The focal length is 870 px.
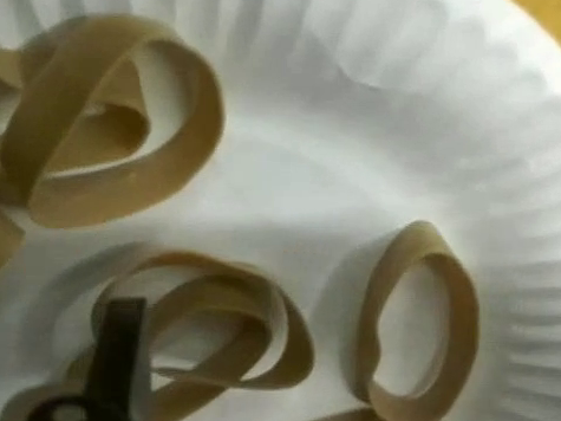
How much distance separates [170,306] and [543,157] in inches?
3.55

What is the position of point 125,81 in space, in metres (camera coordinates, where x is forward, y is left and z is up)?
(0.173, 0.031, 0.026)

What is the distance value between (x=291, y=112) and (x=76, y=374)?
82 mm

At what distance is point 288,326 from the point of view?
0.210 m

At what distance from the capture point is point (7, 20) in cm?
16.5

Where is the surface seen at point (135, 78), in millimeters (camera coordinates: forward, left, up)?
(173, 29, 26)

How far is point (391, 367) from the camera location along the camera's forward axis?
223mm

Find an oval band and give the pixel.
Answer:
(460, 337)

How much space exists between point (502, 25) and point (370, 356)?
85mm

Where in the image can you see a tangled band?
[293,350]

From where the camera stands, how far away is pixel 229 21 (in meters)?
0.173

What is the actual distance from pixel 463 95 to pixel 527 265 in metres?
0.049

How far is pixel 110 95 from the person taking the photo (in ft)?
0.558

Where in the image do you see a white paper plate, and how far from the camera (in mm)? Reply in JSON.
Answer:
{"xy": [542, 109], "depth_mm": 190}

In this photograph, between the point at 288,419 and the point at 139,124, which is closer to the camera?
the point at 139,124

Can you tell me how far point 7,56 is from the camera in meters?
0.168

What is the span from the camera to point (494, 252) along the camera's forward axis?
0.208 m

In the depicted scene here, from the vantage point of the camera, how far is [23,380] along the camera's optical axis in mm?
207

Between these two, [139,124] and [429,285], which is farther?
[429,285]

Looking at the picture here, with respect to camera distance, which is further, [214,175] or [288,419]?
[288,419]
